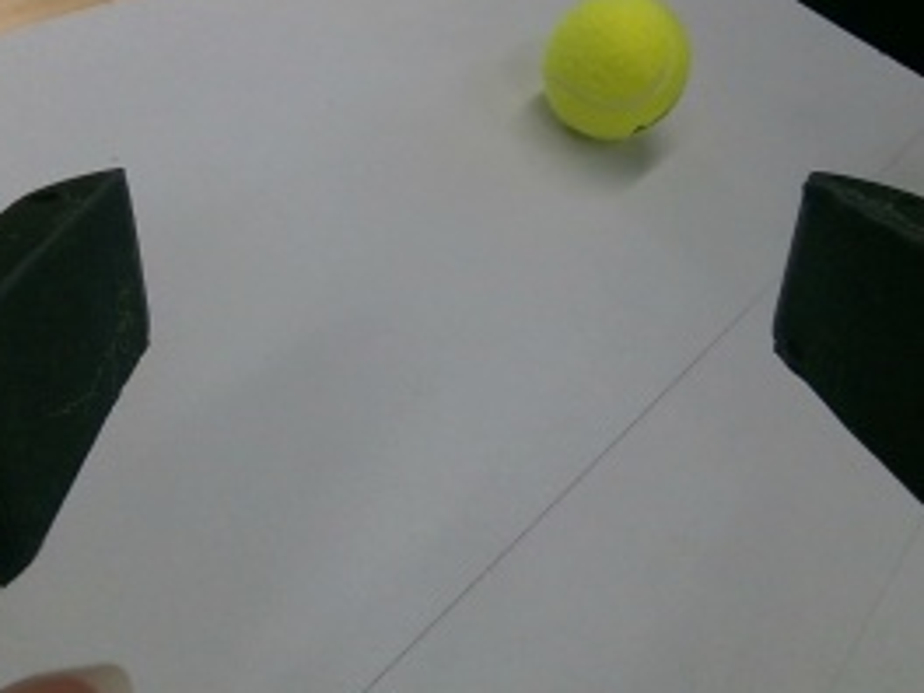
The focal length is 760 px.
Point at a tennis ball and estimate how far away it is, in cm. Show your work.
Location: (617, 64)
Opposite edges: (544, 64), (687, 64)
Apparent size = 687 - 544 = 143 px
Physical size ~ 6.2 cm
Distance = focal length * physical size / apparent size = 760 * 6.2 / 143 = 33.0 cm
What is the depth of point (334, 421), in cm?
24.0
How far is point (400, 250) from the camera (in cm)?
29.4
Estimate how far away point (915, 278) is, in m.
0.077
